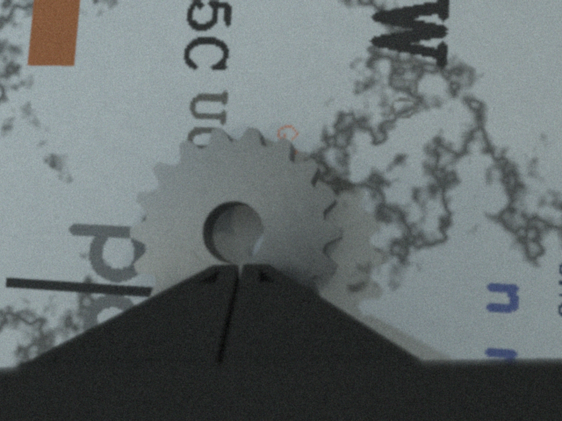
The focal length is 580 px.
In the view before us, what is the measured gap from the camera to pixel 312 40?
13.2 centimetres

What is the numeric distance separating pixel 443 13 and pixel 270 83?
0.041 m

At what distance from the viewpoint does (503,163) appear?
4.85 inches

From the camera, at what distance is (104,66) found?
13.8 centimetres

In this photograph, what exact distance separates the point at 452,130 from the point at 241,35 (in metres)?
0.052

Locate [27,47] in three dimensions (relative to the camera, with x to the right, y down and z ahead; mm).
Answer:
(-61, -39, 141)

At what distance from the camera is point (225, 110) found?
0.436 feet

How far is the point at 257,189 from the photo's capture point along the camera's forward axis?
122mm

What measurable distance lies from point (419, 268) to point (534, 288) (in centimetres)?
2.4

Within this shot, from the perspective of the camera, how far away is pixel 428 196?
0.409ft

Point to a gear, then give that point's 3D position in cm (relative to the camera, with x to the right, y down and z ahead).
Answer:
(227, 187), at (-1.1, -0.5, 12.3)

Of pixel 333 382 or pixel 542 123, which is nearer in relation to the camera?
pixel 333 382

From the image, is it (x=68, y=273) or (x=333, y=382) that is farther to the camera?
(x=68, y=273)

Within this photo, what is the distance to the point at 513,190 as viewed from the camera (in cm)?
12.2

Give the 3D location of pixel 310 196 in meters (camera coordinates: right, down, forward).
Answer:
(0.006, -0.003, 0.120)

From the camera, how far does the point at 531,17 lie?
0.125m

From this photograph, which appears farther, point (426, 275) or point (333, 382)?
point (426, 275)

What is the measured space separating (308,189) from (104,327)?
0.051 metres
